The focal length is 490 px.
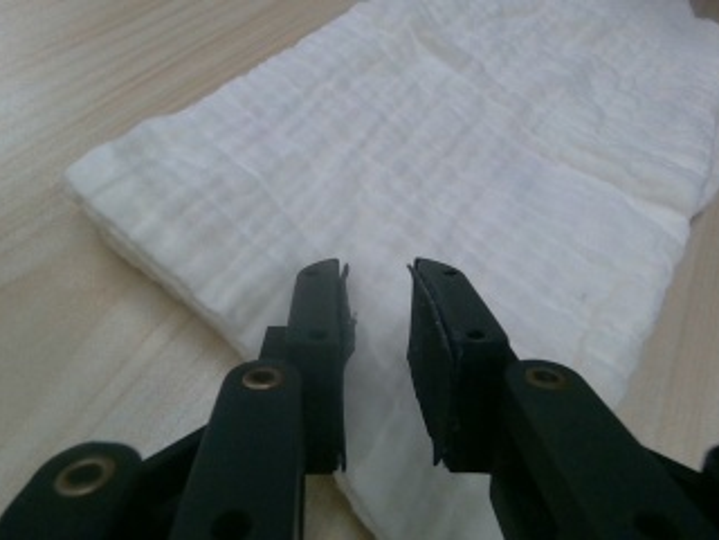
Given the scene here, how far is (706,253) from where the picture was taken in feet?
0.57

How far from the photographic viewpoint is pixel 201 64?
16.9 centimetres

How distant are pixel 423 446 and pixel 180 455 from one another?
48 millimetres

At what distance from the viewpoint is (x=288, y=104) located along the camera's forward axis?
16.0 cm

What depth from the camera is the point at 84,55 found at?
0.16 m

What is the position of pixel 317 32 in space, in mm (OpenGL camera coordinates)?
(-16, 91, -185)

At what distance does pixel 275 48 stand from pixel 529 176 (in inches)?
4.09

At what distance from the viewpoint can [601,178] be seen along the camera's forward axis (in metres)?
0.17

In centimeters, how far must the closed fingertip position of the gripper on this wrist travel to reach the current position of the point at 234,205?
4.1

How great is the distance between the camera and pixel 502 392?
2.82 inches

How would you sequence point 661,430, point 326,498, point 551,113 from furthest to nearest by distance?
1. point 551,113
2. point 661,430
3. point 326,498

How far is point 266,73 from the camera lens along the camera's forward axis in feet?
0.54

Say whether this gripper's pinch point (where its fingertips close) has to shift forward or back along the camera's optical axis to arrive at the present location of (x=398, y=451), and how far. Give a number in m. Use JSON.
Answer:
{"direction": "back", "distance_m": 0.023}

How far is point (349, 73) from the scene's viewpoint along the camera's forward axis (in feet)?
0.58

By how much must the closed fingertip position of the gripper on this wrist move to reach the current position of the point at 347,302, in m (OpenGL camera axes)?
(-0.005, 0.001, 0.012)

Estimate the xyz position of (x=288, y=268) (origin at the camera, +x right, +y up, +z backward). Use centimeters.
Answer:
(-1.6, 0.0, -11.0)

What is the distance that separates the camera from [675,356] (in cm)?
14.7

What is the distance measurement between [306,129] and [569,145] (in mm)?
96

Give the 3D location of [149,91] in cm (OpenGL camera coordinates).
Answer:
(-7.0, 5.9, -15.7)

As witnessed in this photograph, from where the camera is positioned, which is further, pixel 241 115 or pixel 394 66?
pixel 394 66

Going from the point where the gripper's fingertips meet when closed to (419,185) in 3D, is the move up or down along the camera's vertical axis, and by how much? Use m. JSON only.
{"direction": "up", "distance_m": 0.034}

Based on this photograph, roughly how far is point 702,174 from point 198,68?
0.19 metres

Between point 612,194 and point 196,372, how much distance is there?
5.77 inches

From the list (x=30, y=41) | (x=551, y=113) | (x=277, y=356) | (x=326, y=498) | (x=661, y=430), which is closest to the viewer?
(x=277, y=356)

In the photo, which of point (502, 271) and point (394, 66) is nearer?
point (502, 271)

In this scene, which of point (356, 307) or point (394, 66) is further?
point (394, 66)

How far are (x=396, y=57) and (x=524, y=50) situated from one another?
0.197ft
